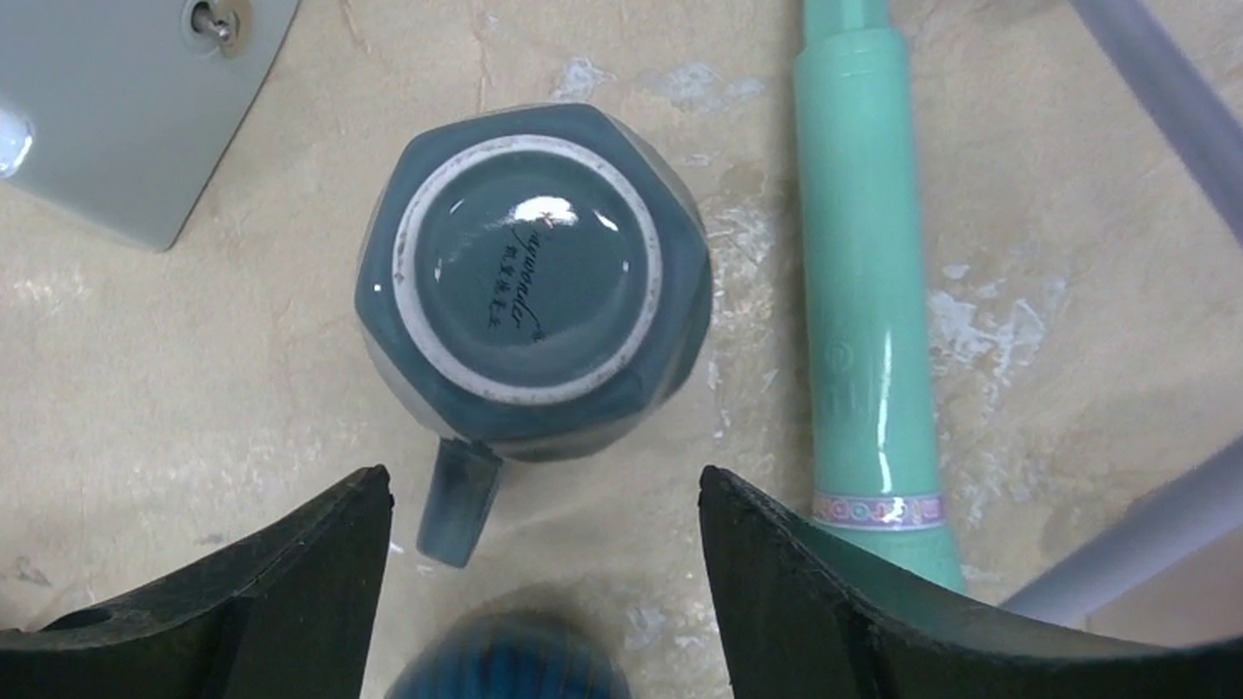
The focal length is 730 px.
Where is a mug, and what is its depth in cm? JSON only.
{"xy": [533, 301], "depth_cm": 12.7}
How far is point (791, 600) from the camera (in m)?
0.095
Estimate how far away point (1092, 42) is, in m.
0.229
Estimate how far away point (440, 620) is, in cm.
24.5
